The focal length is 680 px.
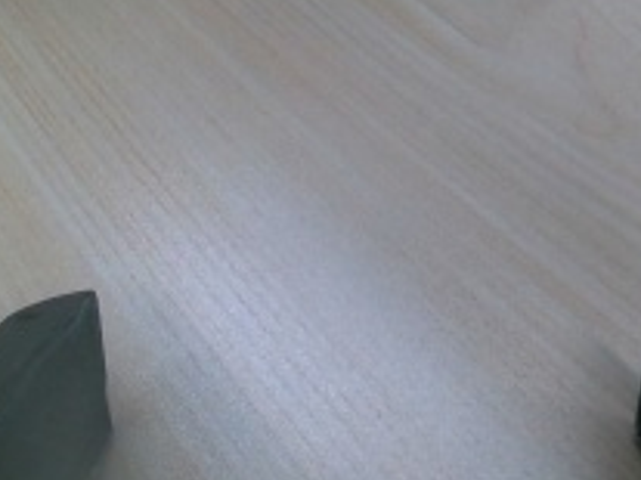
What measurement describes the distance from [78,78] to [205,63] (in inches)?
1.03

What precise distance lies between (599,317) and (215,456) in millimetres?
66

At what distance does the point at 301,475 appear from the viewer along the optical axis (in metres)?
0.098

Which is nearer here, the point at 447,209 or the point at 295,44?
the point at 447,209

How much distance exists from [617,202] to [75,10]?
0.120 meters

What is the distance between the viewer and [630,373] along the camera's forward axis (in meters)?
0.106

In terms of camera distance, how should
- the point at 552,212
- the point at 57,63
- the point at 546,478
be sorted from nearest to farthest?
the point at 546,478 → the point at 552,212 → the point at 57,63

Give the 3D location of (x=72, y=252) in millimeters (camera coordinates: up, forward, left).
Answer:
(-2, 118, 44)

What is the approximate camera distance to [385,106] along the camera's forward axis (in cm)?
13.6

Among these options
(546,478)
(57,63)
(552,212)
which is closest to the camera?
(546,478)

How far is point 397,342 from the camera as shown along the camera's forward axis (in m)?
0.109

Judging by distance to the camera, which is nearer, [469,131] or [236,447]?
[236,447]

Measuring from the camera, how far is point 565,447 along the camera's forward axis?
0.327 ft

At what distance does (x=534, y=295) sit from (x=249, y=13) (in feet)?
0.285

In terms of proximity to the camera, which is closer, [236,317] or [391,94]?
[236,317]

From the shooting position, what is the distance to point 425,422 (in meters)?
0.102

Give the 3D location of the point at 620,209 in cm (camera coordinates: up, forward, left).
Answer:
(0.6, 12.3, -5.4)

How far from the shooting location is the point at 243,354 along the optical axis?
0.354 feet

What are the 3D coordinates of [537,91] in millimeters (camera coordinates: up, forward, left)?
(30, 138, -44)

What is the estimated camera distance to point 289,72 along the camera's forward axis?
0.464 feet

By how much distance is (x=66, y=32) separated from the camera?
148 millimetres

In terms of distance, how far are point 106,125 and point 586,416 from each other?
4.01 inches

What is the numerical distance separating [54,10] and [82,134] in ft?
0.124
